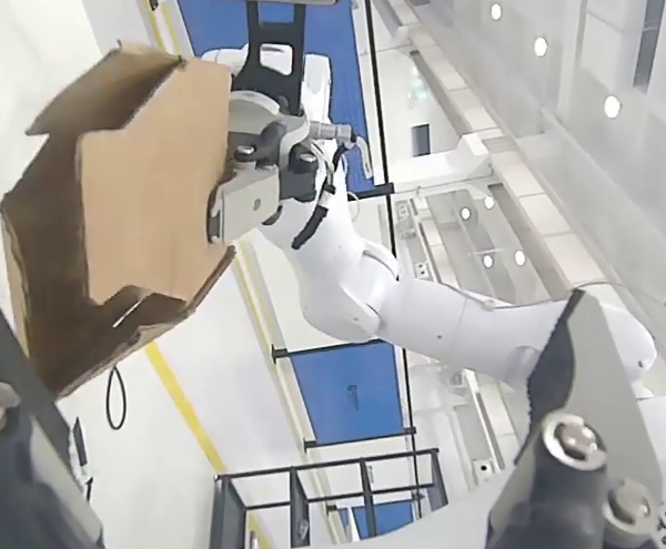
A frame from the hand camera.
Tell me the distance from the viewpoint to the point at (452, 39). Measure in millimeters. Approximately 7112 millimeters.
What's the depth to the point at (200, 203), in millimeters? The point at (200, 203) sits about 189 millimeters away.
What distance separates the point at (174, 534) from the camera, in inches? I'd estimate 80.9 inches.
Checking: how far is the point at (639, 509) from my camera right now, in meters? About 0.080 meters from the camera.
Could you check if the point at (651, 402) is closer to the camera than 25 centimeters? No.
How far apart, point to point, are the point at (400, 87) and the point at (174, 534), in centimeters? They're about 609.2 centimeters apart.
